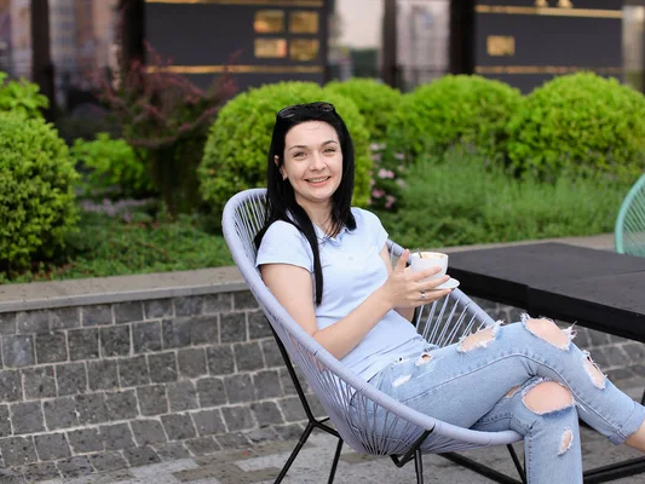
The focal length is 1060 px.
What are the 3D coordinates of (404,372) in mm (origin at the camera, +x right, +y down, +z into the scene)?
(230, 363, 2945)

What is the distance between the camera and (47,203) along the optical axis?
15.7 feet

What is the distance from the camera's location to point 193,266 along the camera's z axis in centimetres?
506

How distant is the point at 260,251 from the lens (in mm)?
3041

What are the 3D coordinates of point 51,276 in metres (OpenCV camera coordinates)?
(-1.23, 0.16, 4.79)

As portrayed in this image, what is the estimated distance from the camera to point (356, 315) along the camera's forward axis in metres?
2.93

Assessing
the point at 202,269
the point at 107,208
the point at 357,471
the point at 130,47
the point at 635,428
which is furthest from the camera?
the point at 130,47

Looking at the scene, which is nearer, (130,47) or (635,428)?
(635,428)

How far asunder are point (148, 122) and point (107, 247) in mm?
1413

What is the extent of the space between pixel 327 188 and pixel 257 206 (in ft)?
1.49

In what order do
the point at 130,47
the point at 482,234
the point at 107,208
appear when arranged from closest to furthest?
1. the point at 482,234
2. the point at 107,208
3. the point at 130,47

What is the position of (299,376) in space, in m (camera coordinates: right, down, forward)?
(-0.10, 0.58, 4.53)

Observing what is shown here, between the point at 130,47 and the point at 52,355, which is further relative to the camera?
the point at 130,47

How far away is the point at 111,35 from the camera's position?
9.44 metres

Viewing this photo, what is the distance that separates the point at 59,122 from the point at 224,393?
5.54 meters

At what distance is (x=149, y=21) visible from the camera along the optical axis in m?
9.64

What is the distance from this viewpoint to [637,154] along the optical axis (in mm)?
7243

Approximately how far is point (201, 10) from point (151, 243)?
4.90 m

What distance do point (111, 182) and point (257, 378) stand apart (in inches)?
140

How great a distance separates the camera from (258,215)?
11.4 feet

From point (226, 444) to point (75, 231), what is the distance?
165 cm

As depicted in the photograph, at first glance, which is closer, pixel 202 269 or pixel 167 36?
pixel 202 269

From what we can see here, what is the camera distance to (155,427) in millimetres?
4211
